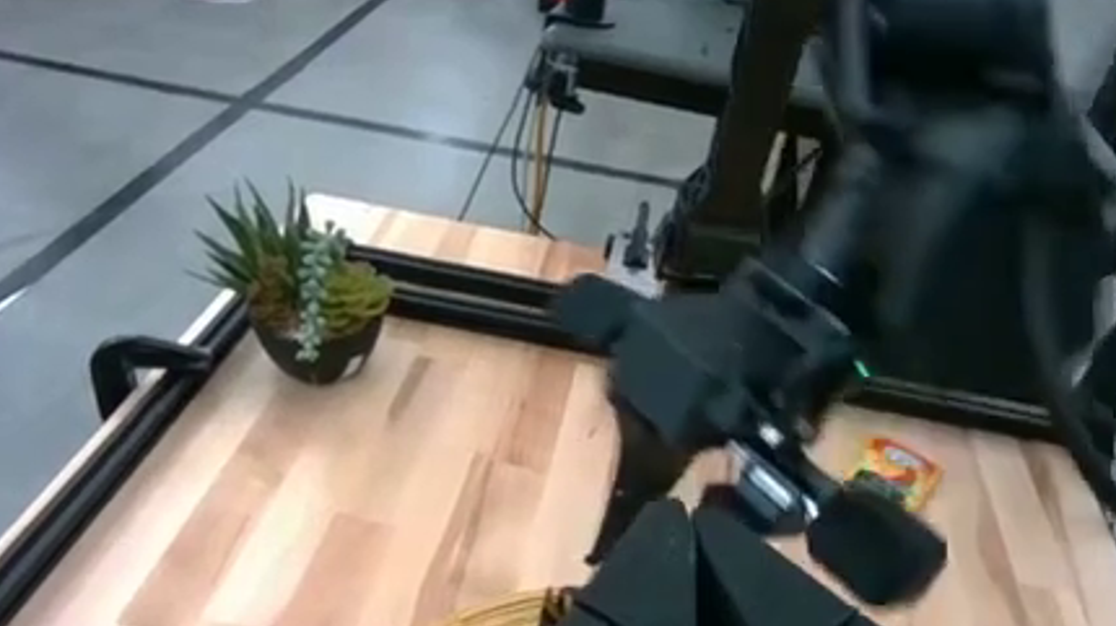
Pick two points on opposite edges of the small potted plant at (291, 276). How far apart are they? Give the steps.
Real span ≈ 9.2 cm
Endpoints: (250, 318), (338, 229)
Span in pixels = √((338 − 250)² + (318 − 229)²) = 125 px
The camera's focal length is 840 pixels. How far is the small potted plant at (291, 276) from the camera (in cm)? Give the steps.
Depth = focal length × real span / span in pixels = 840 × 9.2 / 125 = 61.8 cm
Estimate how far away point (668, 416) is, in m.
0.29
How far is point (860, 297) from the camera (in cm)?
29.5
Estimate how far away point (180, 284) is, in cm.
213.2
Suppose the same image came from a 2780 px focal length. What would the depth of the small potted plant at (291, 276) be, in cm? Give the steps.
Depth = focal length × real span / span in pixels = 2780 × 9.2 / 125 = 204.6 cm
